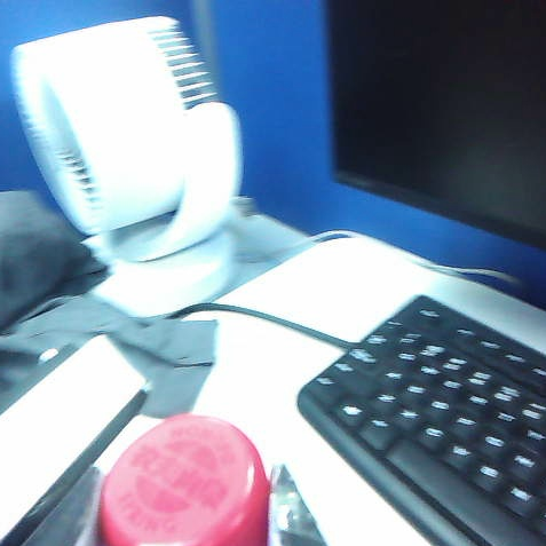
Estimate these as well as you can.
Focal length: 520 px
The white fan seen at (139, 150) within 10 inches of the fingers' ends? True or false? False
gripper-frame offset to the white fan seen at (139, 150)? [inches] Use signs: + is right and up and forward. (-3.4, -2.7, 15.4)
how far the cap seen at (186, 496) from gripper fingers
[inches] 0.4
